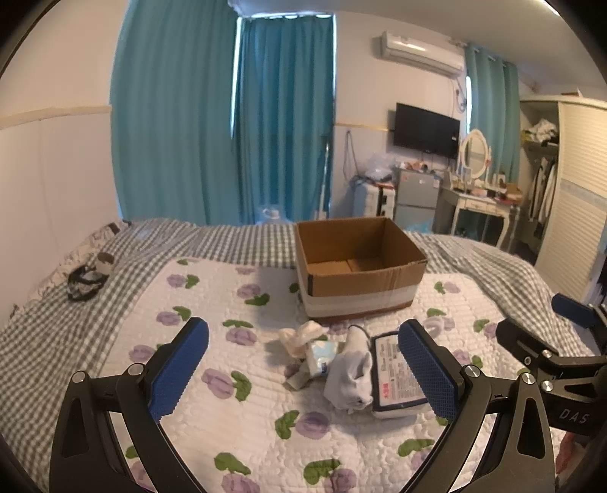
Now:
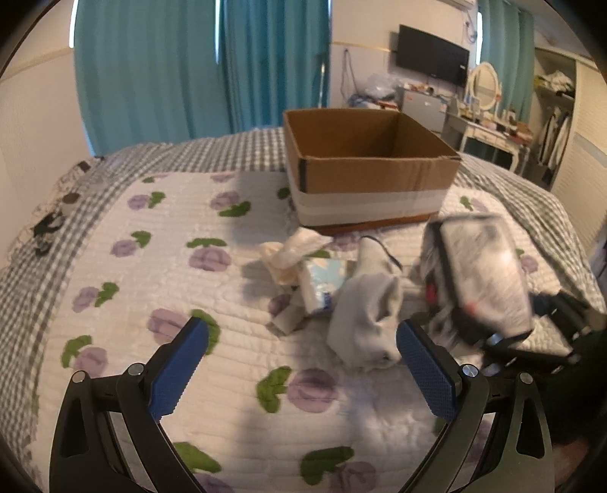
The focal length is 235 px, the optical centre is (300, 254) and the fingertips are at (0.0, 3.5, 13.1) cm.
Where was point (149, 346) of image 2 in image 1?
[205, 392]
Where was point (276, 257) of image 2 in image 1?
[292, 339]
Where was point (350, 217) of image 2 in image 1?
[342, 311]
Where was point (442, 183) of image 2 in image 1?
[413, 281]
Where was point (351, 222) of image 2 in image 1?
[343, 314]
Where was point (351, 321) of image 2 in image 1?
[338, 379]
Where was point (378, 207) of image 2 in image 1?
[363, 303]
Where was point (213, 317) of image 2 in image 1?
[246, 377]
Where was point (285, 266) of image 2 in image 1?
[298, 345]
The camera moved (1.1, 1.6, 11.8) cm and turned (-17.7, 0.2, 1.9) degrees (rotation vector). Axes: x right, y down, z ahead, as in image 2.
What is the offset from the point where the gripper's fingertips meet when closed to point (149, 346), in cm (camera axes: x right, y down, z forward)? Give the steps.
Same point in image 1: (205, 392)
Lens distortion: too large to triangulate
Estimated depth ≈ 16.3 cm
Right of the camera ≈ -13.3 cm
Down from the camera ≈ 8.1 cm
From the fingertips = (right, down, depth) - fingertips = (-13.3, 8.1, 16.3) - (0.0, 3.5, 13.1) = (-13.3, 4.6, 3.2) cm
Would closing now pinch that exact spot? no
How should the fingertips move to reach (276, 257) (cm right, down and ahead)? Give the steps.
Same point in image 1: (292, 339)
Lens distortion: small
With the camera's turn undone = (292, 339) rotated by (17.7, -0.2, -1.9) degrees = (293, 263)
Parallax in x = 293 - 276 = 17 px
Pixels from centre = 293 - 300 = -7 px
Depth = (focal length × move right - pixels from centre × move ahead) / parallax = (235 × 1.1 - (-7) × 11.8) / 17 = (258.5 - (-82.6)) / 17 = 341.1 / 17 = 20.1 cm
Right of the camera = (x - centre x) × depth / focal length = (276 - 300) × 20.1 / 235 = -2.1 cm
Down from the camera = (y - centre y) × depth / focal length = (257 - 254) × 20.1 / 235 = 0.3 cm
From the fingertips = (right, down, depth) - fingertips = (-2.1, 0.3, 20.1) - (0.0, 3.5, 13.1) = (-2.1, -3.2, 7.0) cm
Would closing now pinch that exact spot? no
